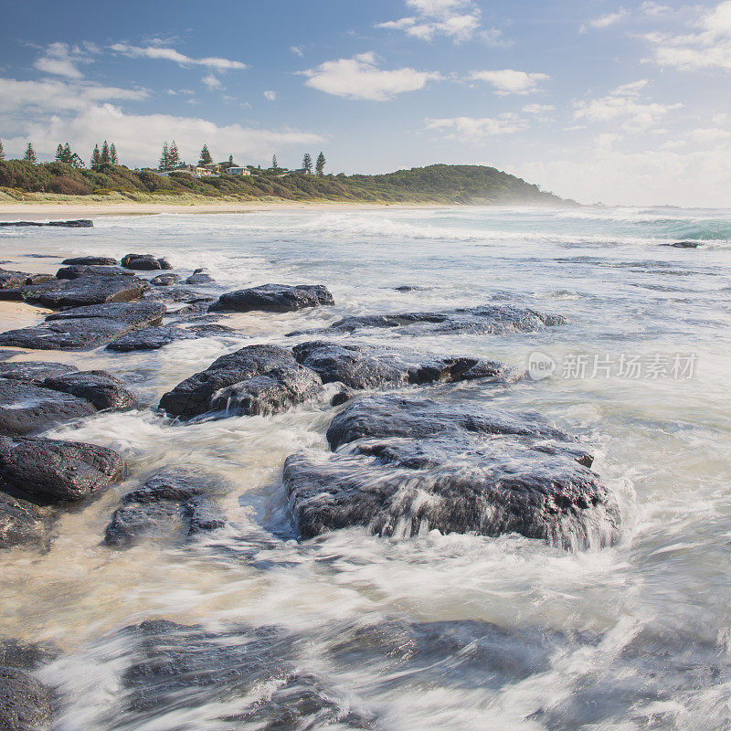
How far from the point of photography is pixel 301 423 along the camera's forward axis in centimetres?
386

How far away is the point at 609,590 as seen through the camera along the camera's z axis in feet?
7.11

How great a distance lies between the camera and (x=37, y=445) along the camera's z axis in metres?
2.90

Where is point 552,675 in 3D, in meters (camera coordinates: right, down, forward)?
(0.60, 1.00, 1.76)

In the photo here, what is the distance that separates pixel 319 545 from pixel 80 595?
96 centimetres

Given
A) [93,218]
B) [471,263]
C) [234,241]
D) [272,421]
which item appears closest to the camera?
[272,421]

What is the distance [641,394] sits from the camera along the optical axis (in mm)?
4426

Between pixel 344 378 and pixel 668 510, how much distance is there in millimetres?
2488

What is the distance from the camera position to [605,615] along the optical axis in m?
2.03

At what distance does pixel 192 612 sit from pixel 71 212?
37931 millimetres

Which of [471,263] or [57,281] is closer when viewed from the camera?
[57,281]

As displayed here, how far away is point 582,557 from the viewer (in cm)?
238

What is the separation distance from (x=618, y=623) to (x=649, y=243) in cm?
2229

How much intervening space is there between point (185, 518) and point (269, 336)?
13.3 feet

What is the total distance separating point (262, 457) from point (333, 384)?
3.78ft

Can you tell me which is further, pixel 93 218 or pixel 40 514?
pixel 93 218

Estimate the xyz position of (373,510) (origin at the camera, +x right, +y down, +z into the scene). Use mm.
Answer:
(37, 681, 2561)

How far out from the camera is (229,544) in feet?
8.16

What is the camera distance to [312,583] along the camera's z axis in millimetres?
2225

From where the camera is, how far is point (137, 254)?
13688 mm

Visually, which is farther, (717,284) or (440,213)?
(440,213)

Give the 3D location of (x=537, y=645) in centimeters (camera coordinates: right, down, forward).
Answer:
(60, 97, 188)

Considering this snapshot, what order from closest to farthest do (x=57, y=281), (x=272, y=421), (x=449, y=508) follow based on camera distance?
(x=449, y=508)
(x=272, y=421)
(x=57, y=281)
